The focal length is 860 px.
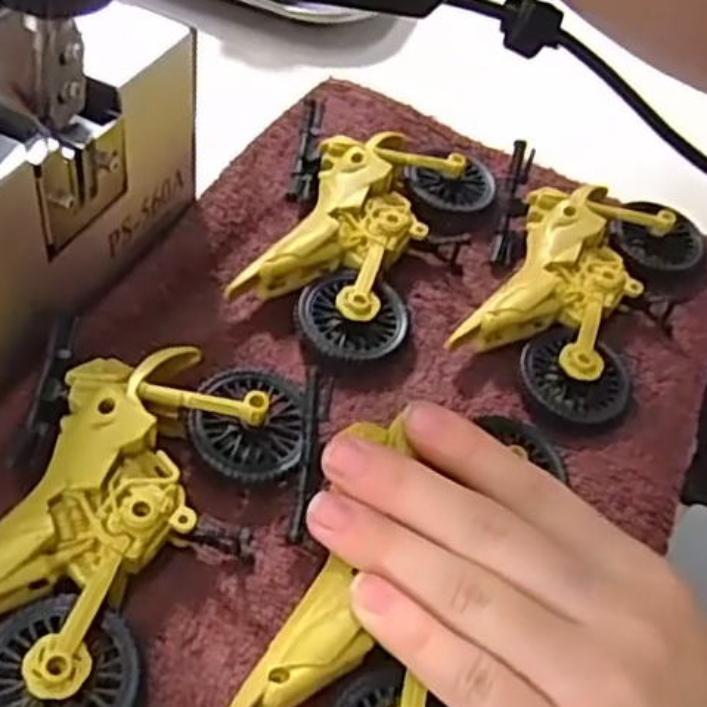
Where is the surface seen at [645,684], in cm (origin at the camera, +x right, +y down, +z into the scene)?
(6.7, 7.6, 19.7)

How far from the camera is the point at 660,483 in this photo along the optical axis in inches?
10.46

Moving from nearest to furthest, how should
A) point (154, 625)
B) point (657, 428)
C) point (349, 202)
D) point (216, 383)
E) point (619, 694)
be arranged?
point (619, 694), point (154, 625), point (216, 383), point (657, 428), point (349, 202)

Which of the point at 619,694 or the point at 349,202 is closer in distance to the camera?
the point at 619,694

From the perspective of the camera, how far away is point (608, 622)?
204 mm

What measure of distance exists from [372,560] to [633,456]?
0.104 meters

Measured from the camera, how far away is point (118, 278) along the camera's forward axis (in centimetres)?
27.2

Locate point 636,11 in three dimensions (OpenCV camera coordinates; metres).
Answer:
(0.087, -0.106, 0.263)

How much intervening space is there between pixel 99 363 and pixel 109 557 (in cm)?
5.6

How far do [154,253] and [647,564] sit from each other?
0.179 meters

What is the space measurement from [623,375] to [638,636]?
0.340ft

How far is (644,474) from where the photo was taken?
26.7cm

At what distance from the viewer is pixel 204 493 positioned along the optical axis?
0.245 m

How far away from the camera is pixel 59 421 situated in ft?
0.780

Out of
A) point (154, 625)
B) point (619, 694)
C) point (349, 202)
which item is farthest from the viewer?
point (349, 202)

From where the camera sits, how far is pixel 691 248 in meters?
0.329

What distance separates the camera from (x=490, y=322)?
28.5cm

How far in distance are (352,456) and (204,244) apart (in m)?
0.110

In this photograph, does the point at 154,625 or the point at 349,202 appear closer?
the point at 154,625

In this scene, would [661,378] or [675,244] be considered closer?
[661,378]

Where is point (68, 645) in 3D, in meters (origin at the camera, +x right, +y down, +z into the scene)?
(-0.065, 0.067, 0.197)

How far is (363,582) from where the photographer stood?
0.205m

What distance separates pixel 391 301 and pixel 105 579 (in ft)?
0.435
